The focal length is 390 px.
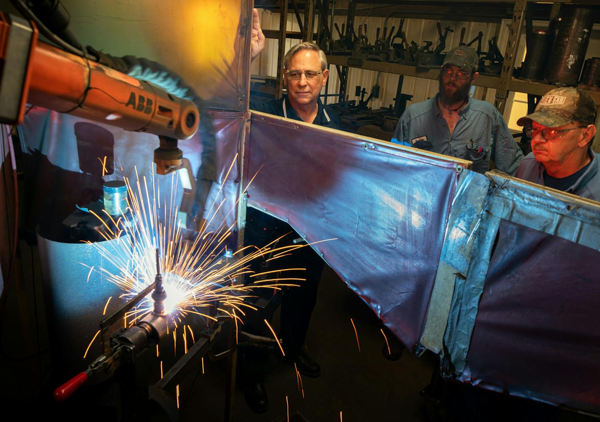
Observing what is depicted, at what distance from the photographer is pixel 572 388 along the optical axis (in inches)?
47.7

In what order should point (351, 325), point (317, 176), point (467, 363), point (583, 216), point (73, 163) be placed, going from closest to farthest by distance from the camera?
point (583, 216) → point (467, 363) → point (317, 176) → point (73, 163) → point (351, 325)

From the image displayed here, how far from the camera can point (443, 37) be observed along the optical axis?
4703 millimetres

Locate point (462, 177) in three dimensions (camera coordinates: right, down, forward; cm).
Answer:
(51, -11, 122)

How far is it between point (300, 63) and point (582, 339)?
6.82 feet

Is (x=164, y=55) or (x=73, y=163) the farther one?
(x=73, y=163)

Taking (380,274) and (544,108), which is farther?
(544,108)

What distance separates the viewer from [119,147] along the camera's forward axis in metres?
1.94

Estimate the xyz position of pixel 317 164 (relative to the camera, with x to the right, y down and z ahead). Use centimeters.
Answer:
(8, -20, 165)

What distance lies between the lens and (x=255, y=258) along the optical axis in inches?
90.0

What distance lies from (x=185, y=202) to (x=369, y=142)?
3.45 feet

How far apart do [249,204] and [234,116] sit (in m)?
0.47

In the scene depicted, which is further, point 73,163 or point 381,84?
point 381,84

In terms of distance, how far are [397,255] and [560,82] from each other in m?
3.08

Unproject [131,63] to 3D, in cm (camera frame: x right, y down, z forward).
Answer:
(-53, -46, 121)

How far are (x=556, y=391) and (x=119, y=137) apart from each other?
207cm

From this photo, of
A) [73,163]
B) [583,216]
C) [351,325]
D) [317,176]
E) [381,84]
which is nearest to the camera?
[583,216]

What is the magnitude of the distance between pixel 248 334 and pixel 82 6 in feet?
5.30

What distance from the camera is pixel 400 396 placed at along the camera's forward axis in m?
2.73

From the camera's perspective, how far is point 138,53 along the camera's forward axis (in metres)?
1.49

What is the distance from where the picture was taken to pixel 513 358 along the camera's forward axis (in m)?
1.28

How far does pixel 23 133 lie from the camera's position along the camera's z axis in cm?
190

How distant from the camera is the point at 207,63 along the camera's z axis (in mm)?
1635
